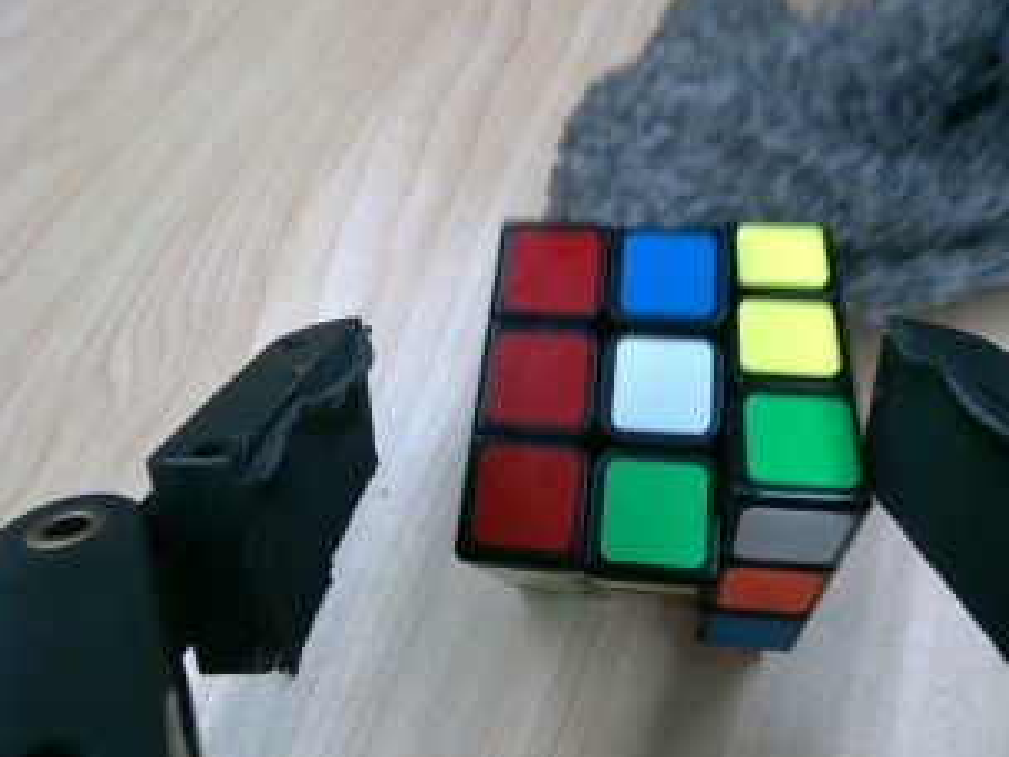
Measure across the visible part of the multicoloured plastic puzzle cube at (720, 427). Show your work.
Real size ≈ 5.1 cm
Edge pixels: (478, 391), (859, 448)
Size in the image = sqrt((859 - 478)^2 + (448 - 391)^2) = 385 px
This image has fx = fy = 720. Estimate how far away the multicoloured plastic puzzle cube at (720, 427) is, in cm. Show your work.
Depth = focal length * real size / size in the image = 720 * 5.1 / 385 = 9.5 cm
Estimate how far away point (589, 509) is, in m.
0.09
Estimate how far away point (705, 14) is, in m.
0.18
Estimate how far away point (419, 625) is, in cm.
14.9
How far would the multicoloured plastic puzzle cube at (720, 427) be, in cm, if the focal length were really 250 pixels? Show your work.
Depth = focal length * real size / size in the image = 250 * 5.1 / 385 = 3.3 cm
